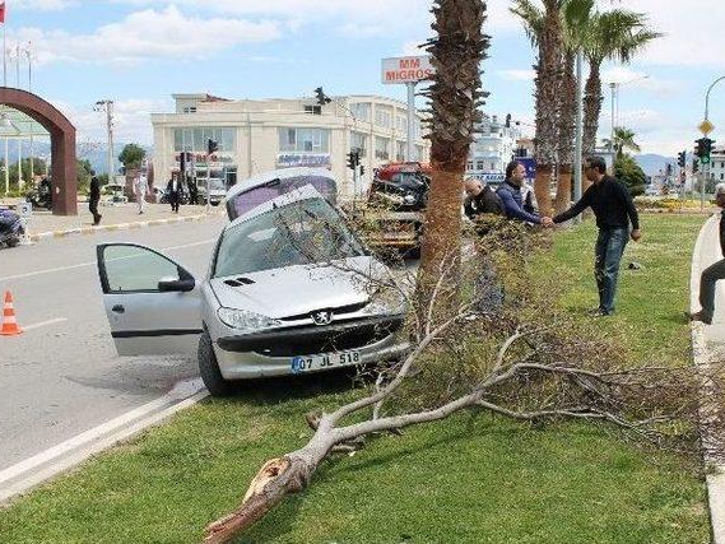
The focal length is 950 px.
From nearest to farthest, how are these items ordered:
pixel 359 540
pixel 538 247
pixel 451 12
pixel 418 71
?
1. pixel 359 540
2. pixel 538 247
3. pixel 451 12
4. pixel 418 71

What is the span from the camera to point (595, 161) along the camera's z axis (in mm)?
10069

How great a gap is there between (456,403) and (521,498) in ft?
3.18

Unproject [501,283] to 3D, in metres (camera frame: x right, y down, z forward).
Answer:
(0.98, 0.08, 6.75)

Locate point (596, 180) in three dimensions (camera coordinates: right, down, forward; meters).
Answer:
(2.49, -0.97, 10.16)

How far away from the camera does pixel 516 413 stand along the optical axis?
18.6 ft

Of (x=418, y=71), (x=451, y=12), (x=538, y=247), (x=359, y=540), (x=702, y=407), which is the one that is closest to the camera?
(x=359, y=540)

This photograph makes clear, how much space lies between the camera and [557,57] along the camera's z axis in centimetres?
2551

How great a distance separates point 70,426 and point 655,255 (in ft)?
45.3

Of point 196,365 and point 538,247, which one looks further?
point 196,365

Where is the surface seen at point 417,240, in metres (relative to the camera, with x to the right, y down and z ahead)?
(0.51, -0.30, 8.86)

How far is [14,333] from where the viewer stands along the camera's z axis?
10.7 metres

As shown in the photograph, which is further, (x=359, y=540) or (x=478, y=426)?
(x=478, y=426)

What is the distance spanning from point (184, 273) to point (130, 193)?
63671 millimetres

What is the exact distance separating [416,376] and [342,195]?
2393 mm

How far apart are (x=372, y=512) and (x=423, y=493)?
0.36 meters

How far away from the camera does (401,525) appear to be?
4.46 metres

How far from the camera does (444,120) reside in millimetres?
9124

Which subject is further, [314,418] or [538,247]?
[538,247]

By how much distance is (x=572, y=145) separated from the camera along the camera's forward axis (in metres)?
32.1

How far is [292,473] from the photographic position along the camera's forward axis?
457 centimetres

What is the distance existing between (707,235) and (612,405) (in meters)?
21.2

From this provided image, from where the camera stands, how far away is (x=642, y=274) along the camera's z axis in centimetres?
1466
